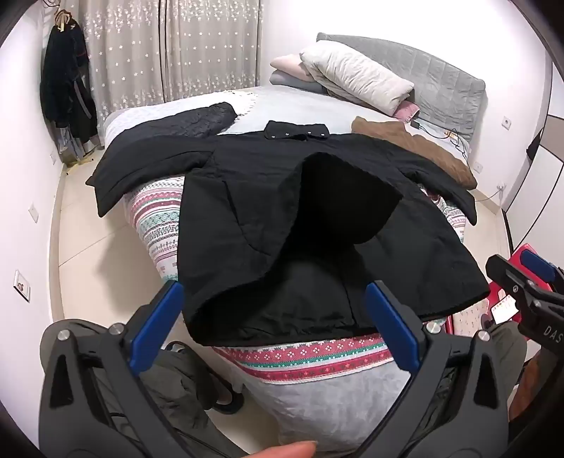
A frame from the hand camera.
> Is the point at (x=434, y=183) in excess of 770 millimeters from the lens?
no
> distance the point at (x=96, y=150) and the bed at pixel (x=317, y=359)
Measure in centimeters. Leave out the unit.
243.6
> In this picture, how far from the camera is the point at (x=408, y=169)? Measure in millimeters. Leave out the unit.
498
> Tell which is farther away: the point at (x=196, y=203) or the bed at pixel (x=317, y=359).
point at (x=196, y=203)
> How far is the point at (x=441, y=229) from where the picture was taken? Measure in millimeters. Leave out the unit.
360
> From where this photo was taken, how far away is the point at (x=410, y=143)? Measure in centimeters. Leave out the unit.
66.0
